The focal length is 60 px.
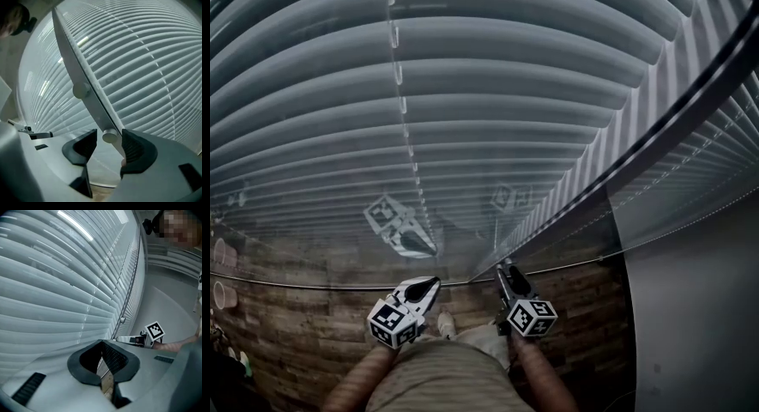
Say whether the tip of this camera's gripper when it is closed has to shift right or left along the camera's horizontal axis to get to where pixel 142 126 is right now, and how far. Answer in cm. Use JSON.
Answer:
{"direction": "right", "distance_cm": 9.4}

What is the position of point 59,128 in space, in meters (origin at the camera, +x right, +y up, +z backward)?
(-0.183, -0.117, -0.226)

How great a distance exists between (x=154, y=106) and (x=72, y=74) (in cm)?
19.2

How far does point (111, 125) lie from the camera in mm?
107

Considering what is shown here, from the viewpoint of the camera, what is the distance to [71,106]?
0.587 feet

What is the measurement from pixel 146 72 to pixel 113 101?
0.317 feet

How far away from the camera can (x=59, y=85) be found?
176 mm

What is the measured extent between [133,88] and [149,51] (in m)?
0.096

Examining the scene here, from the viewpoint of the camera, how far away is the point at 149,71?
9.2cm

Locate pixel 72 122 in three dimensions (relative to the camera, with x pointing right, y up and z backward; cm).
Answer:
(-9.8, -7.3, -19.3)

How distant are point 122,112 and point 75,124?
158 millimetres

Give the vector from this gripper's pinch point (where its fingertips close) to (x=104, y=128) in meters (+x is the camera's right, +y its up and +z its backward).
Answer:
(-0.005, -0.002, -0.003)

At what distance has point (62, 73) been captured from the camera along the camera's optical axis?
0.540ft

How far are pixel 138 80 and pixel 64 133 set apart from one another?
318 millimetres

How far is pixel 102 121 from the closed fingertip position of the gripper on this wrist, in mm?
16

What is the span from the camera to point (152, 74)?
0.299ft

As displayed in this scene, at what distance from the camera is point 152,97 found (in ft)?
0.332

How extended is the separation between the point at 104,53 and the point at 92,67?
42 millimetres

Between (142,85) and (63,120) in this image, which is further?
(63,120)

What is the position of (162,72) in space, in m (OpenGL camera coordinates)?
(0.133, 0.064, -0.081)

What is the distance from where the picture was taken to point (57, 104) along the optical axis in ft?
0.651

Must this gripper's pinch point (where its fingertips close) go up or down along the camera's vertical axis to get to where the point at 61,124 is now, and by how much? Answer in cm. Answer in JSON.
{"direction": "down", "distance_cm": 4.1}

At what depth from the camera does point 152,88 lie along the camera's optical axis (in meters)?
0.098

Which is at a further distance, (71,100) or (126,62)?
(71,100)

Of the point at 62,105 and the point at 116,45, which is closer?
the point at 116,45
